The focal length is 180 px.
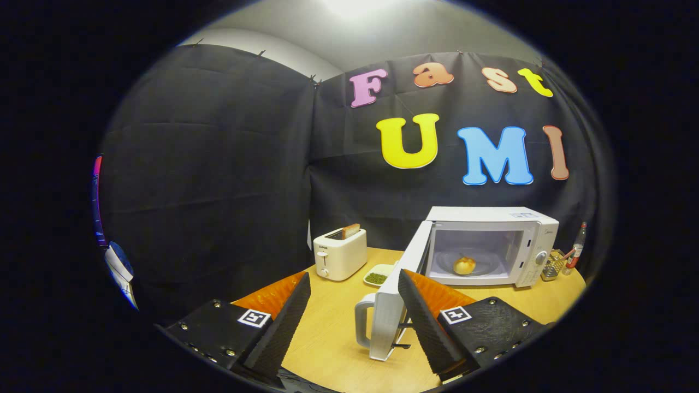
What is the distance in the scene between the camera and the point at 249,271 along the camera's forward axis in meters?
0.687

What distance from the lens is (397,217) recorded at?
818mm

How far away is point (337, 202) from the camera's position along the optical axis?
37.40 inches

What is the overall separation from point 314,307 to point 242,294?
0.533 meters

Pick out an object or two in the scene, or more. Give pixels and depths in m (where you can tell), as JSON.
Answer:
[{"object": "white toaster", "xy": [341, 252], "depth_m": 0.508}, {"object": "wire holder", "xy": [554, 265]}, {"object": "handle", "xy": [362, 321]}, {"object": "white microwave", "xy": [521, 240]}, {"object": "round bun", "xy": [465, 265], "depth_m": 0.408}, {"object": "bottle", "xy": [575, 248]}]

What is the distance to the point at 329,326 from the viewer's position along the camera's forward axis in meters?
0.315

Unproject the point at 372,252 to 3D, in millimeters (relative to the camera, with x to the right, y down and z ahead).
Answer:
(82, 249, 767)

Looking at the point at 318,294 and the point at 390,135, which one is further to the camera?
the point at 390,135

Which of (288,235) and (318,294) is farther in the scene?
(288,235)

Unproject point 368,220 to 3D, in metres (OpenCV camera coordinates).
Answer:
(0.073, 0.094, 0.882)

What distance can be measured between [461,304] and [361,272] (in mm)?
559

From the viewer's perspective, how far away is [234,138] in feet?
1.979

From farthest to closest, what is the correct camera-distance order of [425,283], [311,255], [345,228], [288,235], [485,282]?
[311,255], [288,235], [345,228], [485,282], [425,283]

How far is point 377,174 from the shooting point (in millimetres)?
856

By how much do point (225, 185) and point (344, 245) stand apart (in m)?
0.562

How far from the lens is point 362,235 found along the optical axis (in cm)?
60.7

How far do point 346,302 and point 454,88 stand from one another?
3.696 ft

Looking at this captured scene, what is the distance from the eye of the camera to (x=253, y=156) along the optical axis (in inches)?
27.49
